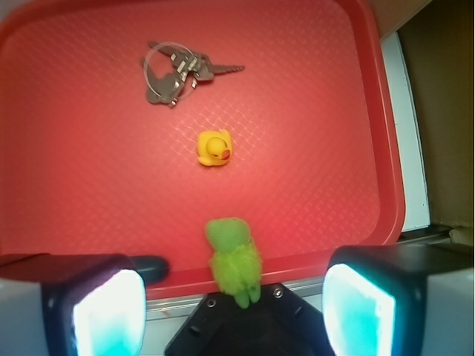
Operator: Sanity check: how long is the green animal really?
Robot: 7.5 cm
Operator: Depth reading at the green animal?
Robot: 19.2 cm
Operator: For my lab report, what is the width of the green animal?
Robot: 4.0 cm
